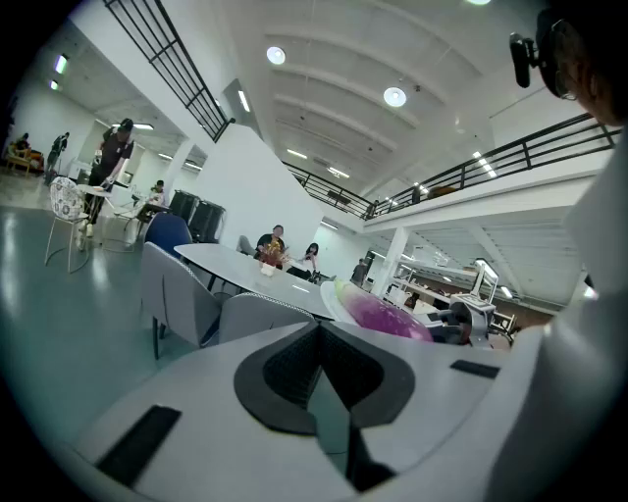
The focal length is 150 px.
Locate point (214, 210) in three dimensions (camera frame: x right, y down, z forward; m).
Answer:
(-2.433, -0.941, 3.081)

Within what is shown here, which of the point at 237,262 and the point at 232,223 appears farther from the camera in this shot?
the point at 232,223

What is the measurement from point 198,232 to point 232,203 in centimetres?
124.2

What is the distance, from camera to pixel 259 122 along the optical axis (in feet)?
16.422

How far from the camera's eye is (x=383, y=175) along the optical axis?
20.511 feet

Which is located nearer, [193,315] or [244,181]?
[193,315]

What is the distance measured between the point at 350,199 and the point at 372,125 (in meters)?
3.240

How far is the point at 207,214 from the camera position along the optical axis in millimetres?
2989

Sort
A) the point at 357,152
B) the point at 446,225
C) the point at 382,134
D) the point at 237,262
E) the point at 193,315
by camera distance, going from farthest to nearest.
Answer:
the point at 357,152 > the point at 382,134 > the point at 446,225 > the point at 237,262 > the point at 193,315

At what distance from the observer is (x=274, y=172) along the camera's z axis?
3869 millimetres

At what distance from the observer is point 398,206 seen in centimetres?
455.4

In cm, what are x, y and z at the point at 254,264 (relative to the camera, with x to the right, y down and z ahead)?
(-52.9, 12.7, 121.6)

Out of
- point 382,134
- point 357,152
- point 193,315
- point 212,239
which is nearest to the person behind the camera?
point 193,315

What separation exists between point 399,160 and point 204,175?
710.9 centimetres

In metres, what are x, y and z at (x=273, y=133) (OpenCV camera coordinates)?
(-2.260, -6.114, 6.485)

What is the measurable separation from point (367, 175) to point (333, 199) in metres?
3.721

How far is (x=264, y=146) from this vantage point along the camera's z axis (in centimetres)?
379.8

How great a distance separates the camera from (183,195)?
2.835 metres

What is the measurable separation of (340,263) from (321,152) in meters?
6.207

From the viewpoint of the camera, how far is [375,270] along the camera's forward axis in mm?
7028

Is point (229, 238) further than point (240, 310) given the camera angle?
Yes

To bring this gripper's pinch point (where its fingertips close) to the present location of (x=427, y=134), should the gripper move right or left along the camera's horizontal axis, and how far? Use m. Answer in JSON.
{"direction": "right", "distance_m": 3.760}

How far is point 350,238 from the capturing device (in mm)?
6644

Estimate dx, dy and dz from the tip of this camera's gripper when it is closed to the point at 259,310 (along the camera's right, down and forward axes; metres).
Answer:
(-0.217, 0.171, 0.394)

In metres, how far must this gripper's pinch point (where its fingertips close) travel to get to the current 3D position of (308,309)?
0.760

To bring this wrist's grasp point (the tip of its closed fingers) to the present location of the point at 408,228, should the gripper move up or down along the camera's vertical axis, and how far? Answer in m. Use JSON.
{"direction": "up", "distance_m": 0.547}

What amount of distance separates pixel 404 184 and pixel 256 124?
7.641 metres
